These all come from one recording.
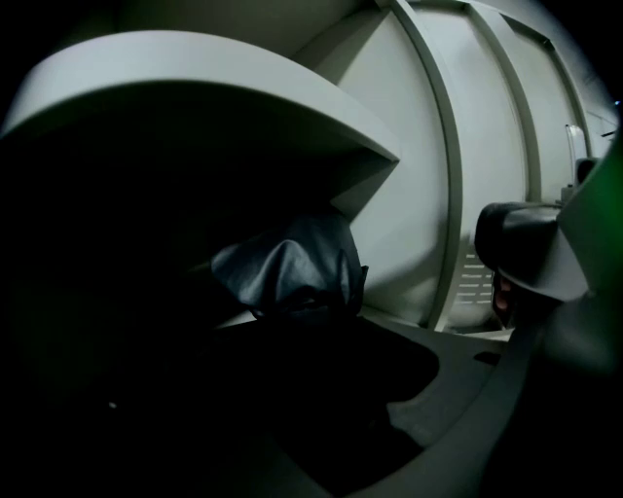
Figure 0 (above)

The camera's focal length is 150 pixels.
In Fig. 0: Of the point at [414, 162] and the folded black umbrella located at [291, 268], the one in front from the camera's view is the folded black umbrella located at [291, 268].
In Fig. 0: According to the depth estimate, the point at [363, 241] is 0.184 m from the camera.
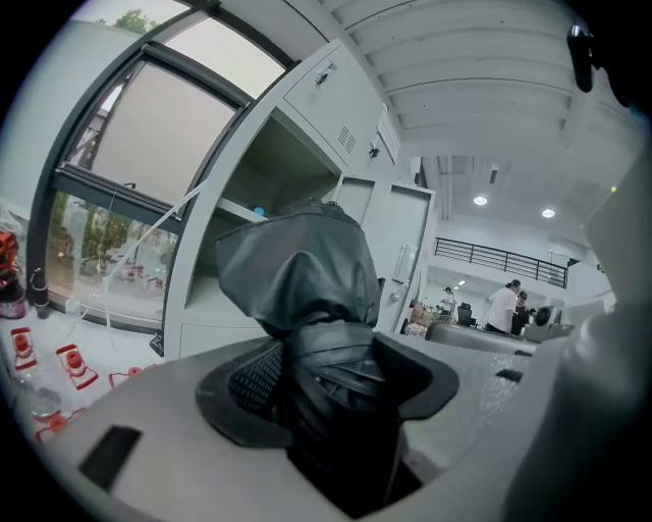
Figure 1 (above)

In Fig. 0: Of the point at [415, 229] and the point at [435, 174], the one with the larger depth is the point at [415, 229].
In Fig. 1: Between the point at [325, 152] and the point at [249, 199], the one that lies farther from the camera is the point at [249, 199].
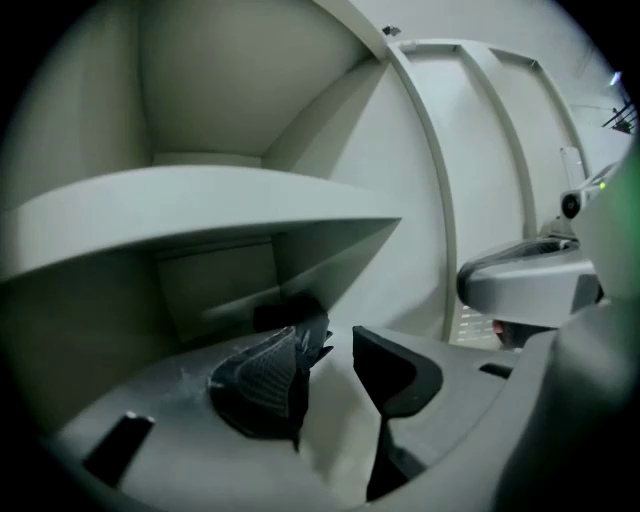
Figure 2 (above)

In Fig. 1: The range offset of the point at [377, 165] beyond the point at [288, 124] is 0.260 m.
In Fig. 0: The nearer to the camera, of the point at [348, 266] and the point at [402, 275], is the point at [348, 266].
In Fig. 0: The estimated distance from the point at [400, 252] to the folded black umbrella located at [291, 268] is 0.127 m.
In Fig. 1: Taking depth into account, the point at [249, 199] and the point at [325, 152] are 0.425 m apart.
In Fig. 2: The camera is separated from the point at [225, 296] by 0.342 m.
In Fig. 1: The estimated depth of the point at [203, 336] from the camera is 0.227 m.
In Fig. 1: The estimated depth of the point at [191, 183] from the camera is 0.635 m.
